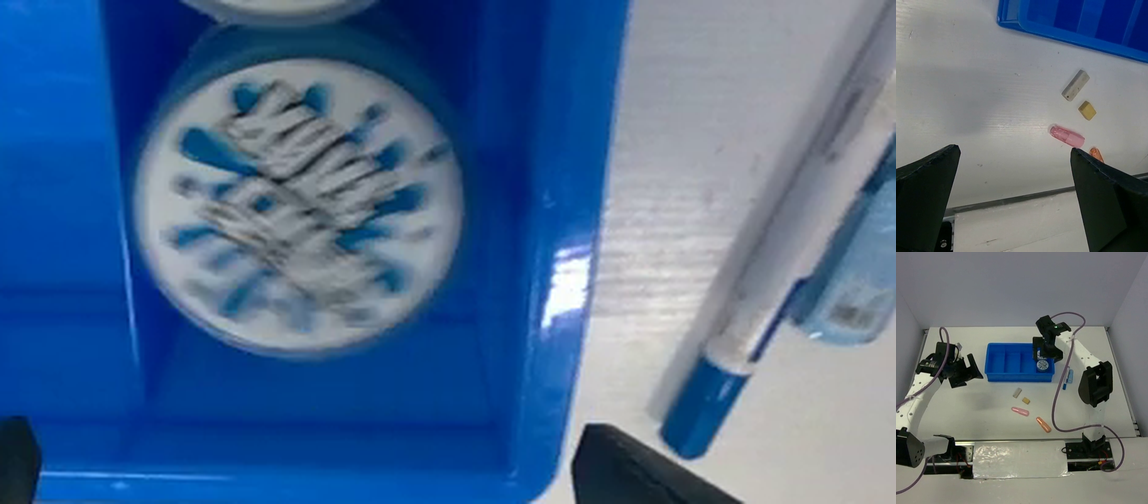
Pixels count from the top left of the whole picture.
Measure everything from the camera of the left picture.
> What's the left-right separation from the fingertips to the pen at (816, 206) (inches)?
5.1 in to the right
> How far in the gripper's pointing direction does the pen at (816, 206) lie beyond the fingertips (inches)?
4.0 in
